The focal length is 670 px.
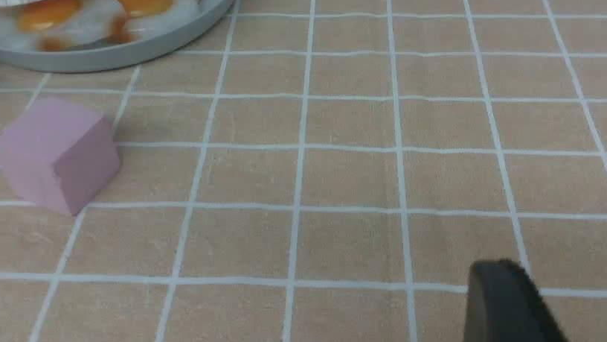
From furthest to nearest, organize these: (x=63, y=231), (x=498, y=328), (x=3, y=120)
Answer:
(x=3, y=120) → (x=63, y=231) → (x=498, y=328)

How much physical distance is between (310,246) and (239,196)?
0.145ft

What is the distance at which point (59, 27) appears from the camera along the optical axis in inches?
15.27

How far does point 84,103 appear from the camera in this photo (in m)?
0.36

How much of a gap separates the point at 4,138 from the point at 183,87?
105mm

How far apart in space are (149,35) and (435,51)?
16.7 centimetres

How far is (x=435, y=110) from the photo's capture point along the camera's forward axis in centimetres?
35.7

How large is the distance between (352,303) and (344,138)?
96 millimetres

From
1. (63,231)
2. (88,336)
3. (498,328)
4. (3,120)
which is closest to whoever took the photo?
(498,328)

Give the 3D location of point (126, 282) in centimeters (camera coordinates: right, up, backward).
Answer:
(-7.4, -4.6, -28.4)

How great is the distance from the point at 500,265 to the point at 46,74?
326 mm

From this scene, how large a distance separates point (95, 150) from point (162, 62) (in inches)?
3.81

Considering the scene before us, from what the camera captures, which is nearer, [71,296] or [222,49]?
[71,296]

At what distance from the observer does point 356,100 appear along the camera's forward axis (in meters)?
0.36

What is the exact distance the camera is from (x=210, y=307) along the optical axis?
27.6 cm

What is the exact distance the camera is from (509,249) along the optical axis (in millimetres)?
295

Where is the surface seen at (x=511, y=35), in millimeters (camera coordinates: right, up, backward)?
(124, 81, -403)

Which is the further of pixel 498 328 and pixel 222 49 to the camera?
pixel 222 49

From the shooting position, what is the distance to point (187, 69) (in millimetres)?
381

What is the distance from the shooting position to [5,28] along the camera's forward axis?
15.68 inches

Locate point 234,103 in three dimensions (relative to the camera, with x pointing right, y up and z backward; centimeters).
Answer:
(-3.7, 3.6, -36.1)

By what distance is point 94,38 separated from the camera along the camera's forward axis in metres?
0.38

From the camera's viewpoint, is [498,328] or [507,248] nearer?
[498,328]
